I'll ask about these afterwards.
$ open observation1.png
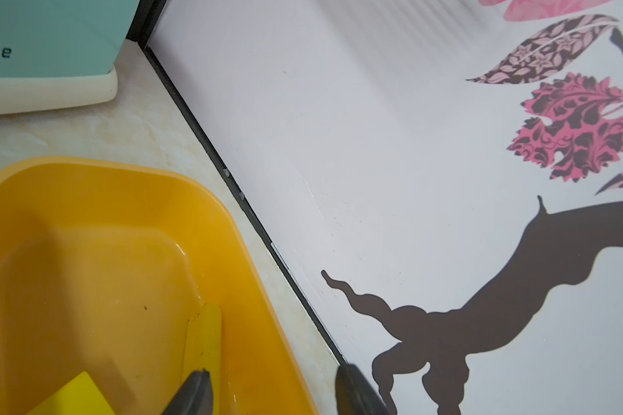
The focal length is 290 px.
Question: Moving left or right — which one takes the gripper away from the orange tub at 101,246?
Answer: Right

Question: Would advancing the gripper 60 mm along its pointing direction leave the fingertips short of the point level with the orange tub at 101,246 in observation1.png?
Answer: Yes

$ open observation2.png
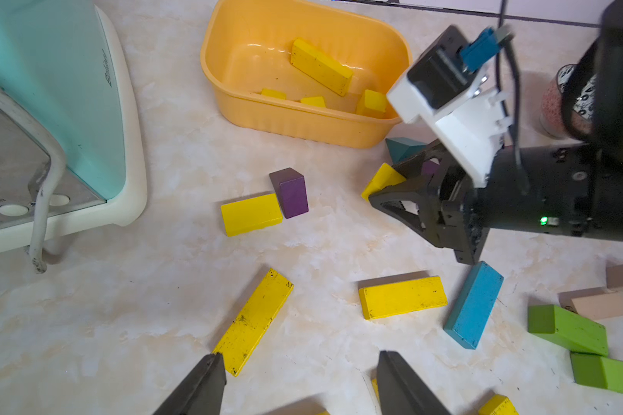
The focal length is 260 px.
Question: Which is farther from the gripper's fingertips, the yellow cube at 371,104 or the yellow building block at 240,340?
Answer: The yellow cube

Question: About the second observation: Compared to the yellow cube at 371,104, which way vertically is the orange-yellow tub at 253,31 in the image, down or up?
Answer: Up

